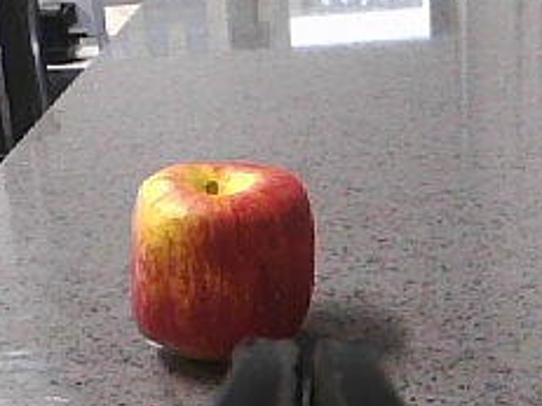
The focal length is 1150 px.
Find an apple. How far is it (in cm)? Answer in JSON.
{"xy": [224, 231], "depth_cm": 38.9}
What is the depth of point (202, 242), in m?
0.388
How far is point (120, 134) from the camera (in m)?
0.711
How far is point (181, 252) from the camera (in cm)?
39.0
